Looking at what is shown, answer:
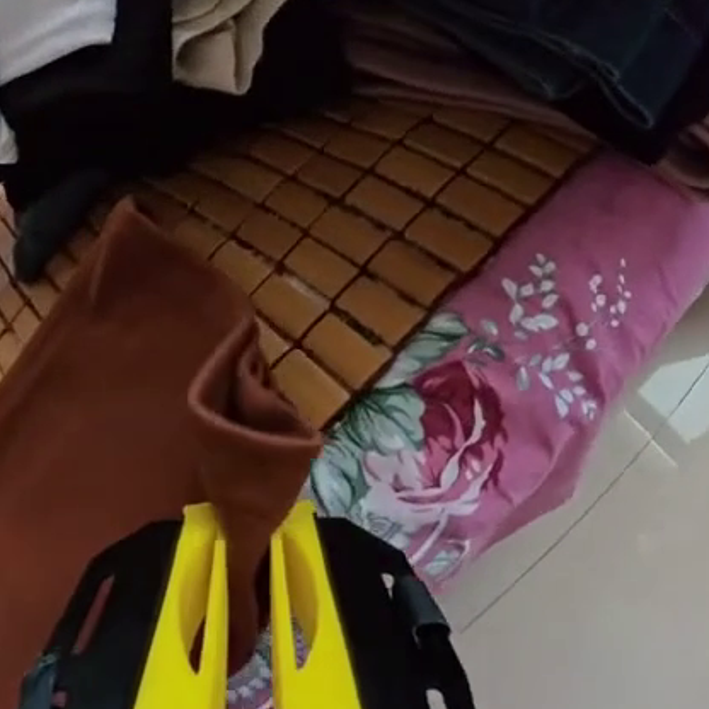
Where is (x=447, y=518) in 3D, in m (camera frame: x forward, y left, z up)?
(0.200, -0.042, -0.068)

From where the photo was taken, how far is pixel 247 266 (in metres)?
0.252

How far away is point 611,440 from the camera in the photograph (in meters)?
0.655

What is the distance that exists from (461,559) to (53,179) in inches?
13.96

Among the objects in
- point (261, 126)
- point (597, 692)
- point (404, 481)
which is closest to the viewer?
point (404, 481)

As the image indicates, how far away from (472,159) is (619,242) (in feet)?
0.260

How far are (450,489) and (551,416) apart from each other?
0.056 meters

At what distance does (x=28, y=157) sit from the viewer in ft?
0.811

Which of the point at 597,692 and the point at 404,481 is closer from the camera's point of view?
the point at 404,481

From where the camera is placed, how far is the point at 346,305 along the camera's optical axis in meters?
0.225

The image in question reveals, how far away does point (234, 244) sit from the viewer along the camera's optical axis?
0.261 m

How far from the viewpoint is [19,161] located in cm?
24.7

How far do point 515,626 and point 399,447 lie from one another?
53.9cm

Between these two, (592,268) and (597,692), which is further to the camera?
(597,692)

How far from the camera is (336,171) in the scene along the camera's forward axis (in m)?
0.261

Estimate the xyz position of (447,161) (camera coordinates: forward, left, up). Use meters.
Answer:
(0.243, -0.049, 0.099)

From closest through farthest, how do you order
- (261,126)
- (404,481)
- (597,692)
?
(404,481), (261,126), (597,692)

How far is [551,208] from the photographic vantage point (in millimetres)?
221

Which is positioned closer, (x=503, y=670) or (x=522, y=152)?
(x=522, y=152)

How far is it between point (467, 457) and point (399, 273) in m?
0.087

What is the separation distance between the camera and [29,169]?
26.9 centimetres

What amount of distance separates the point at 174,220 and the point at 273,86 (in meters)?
0.099

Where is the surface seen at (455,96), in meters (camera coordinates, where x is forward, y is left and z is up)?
(0.250, -0.058, 0.140)
